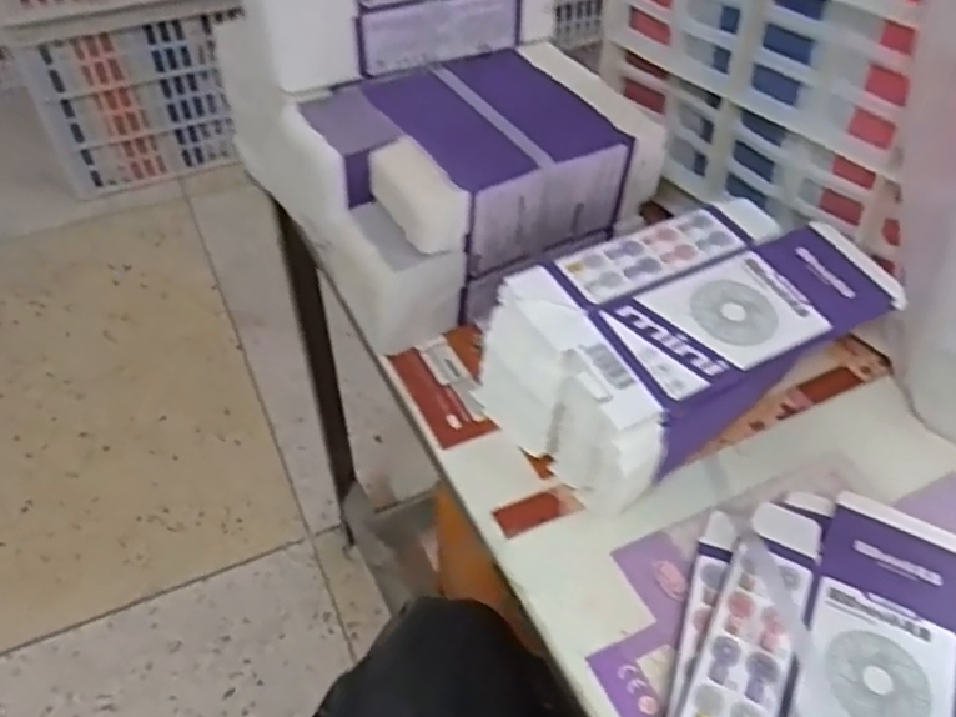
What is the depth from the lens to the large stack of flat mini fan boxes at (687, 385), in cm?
50.5
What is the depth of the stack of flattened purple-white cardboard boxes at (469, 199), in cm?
58.0
